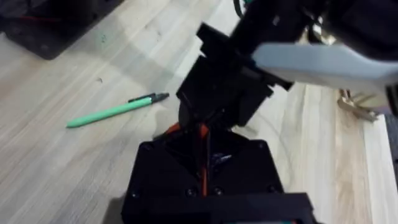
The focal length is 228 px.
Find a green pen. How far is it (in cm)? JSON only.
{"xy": [115, 111], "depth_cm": 31.8}
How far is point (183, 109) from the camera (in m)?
0.236
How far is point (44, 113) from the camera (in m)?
0.284
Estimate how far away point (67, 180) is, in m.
0.261
